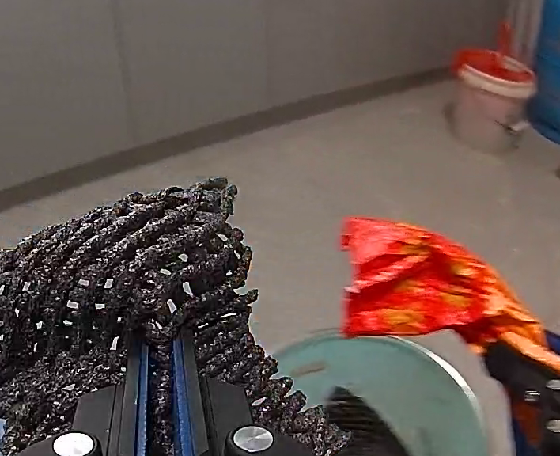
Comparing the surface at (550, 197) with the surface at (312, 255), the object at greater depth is the surface at (550, 197).
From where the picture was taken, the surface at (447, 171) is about 1.32 metres away.
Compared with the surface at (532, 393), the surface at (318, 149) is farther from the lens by 1.18 metres.
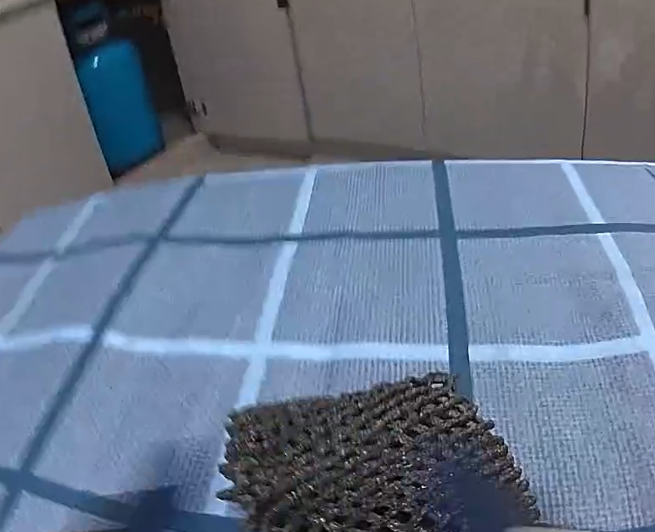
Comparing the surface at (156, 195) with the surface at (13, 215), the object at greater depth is the surface at (13, 215).
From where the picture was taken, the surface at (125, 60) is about 1.54 metres away.
